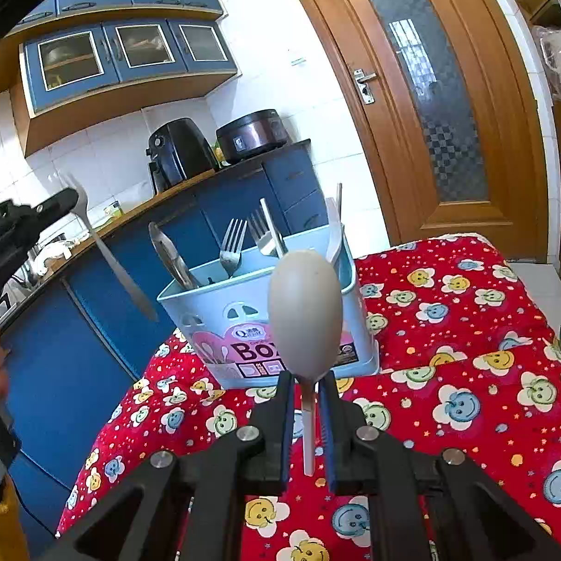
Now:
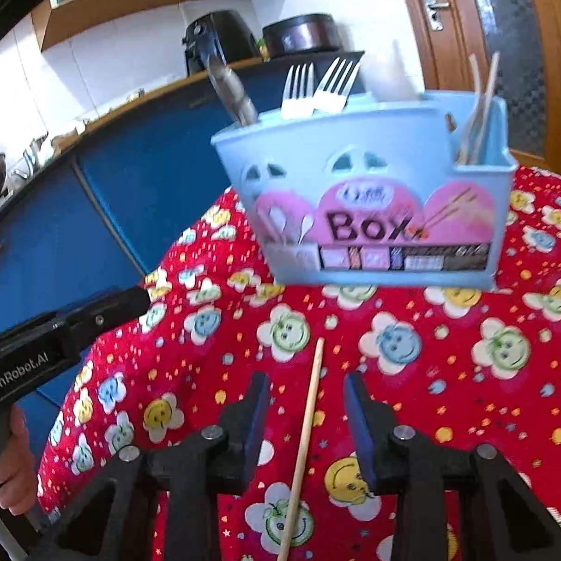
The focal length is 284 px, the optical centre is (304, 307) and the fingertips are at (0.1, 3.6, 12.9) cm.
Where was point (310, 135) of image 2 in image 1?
[209, 298]
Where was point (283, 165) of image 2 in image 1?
[200, 317]
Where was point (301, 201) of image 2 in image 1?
[216, 338]
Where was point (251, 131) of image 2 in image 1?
[177, 295]
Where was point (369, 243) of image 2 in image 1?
[265, 359]
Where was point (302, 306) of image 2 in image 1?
[233, 404]
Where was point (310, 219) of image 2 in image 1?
[225, 348]
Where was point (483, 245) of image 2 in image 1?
[348, 345]
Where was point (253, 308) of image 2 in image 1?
[204, 407]
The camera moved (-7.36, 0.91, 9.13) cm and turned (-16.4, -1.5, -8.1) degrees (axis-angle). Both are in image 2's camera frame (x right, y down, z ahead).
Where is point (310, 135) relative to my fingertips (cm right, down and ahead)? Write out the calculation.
Same point in image 1: (209, 298)
Lens distortion: too large to triangulate
Estimated depth ≈ 13.4 cm
Right of the camera ≈ 0.3 cm
Down from the camera ≈ -9.4 cm
From the fingertips = (right, down, depth) − fingertips = (0.3, -9.4, 13.4) − (0.1, 3.6, 12.9) = (0.2, -13.0, 0.5) cm
Would closing now pinch that exact spot? no
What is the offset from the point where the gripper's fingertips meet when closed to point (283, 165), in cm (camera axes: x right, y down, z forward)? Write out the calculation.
Same point in image 1: (200, 317)
Lens distortion: too large to triangulate
Estimated depth ≈ 15.5 cm
Right of the camera ≈ -1.2 cm
Down from the camera ≈ -8.6 cm
From the fingertips = (right, down, depth) − fingertips = (-1.2, -8.6, 15.5) − (0.1, 3.6, 12.9) = (-1.3, -12.2, 2.6) cm
Would closing now pinch that exact spot? no
